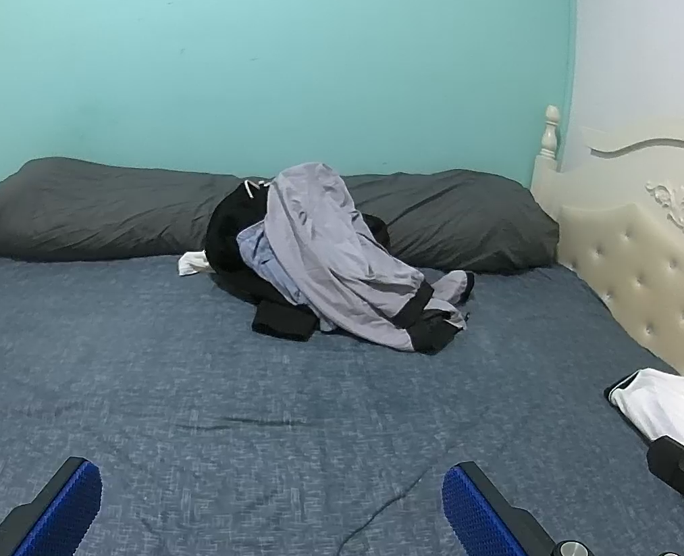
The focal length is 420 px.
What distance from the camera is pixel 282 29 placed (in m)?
1.123

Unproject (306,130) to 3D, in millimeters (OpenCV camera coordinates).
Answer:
(-97, -469, 1264)

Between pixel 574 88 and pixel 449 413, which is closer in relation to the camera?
pixel 449 413

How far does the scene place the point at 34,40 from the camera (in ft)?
3.017

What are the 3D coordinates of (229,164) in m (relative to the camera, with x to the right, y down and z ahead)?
(-0.344, -0.367, 1.255)

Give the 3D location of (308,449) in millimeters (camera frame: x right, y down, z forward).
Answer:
(-41, 235, 539)

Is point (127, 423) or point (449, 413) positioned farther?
point (449, 413)

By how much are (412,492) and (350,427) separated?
0.141 metres

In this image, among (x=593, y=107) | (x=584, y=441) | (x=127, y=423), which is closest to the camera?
(x=127, y=423)

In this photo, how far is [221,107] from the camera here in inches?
46.56

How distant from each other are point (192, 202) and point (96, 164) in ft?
1.268

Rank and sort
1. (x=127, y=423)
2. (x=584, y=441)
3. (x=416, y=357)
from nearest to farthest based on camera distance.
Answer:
(x=127, y=423)
(x=584, y=441)
(x=416, y=357)

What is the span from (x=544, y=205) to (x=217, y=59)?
121.4 centimetres

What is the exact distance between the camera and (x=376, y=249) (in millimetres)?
954

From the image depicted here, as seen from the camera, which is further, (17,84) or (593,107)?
(593,107)

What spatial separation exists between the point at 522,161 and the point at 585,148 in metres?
0.269

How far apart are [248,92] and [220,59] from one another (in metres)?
0.144

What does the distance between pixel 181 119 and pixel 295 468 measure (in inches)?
43.06

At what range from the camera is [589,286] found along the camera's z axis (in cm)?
117.1

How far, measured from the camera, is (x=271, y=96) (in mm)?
1202

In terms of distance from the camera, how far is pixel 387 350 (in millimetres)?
805

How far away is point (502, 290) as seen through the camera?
3.702ft

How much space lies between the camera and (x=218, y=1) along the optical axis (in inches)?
40.99
